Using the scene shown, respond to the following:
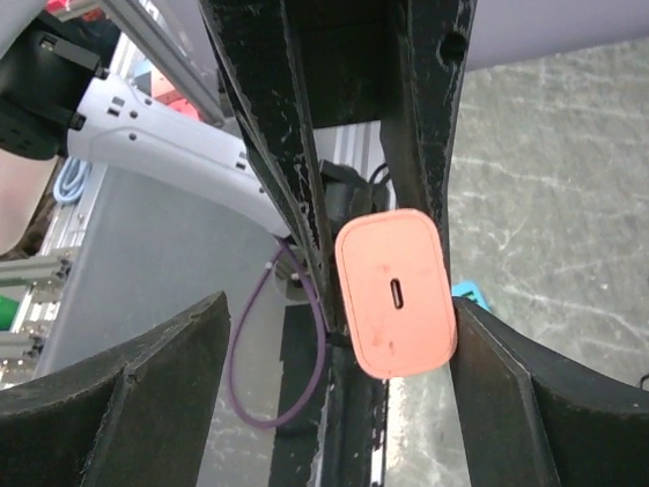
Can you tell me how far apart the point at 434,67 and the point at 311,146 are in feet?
0.128

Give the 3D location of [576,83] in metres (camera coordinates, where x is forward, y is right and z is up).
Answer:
(0.577, 0.300, 0.190)

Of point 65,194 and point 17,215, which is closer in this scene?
point 65,194

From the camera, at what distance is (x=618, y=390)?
0.243 feet

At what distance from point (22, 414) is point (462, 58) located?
12.3 cm

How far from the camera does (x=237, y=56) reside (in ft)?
0.405

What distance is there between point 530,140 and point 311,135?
0.500 m

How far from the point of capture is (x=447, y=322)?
0.129 m

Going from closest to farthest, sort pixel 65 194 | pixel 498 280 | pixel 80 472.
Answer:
pixel 80 472
pixel 498 280
pixel 65 194

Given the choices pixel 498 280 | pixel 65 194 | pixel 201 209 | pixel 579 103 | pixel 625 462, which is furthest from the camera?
pixel 65 194

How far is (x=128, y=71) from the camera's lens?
0.973 meters

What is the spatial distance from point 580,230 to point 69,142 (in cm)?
47.2

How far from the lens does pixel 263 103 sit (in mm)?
132

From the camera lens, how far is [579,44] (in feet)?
1.959

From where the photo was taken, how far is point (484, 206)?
55.3 cm

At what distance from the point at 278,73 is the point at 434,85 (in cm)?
4.1

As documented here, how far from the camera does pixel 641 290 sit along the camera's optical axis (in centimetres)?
44.9

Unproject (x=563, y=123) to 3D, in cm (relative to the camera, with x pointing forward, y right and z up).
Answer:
(55.9, 27.6, 13.8)

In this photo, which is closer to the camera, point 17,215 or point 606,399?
point 606,399

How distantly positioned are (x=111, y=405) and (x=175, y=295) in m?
0.610

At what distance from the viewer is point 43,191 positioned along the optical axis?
3.601ft

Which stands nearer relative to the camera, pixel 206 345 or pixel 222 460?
pixel 206 345

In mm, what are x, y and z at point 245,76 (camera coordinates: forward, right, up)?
(127, -20, 42)
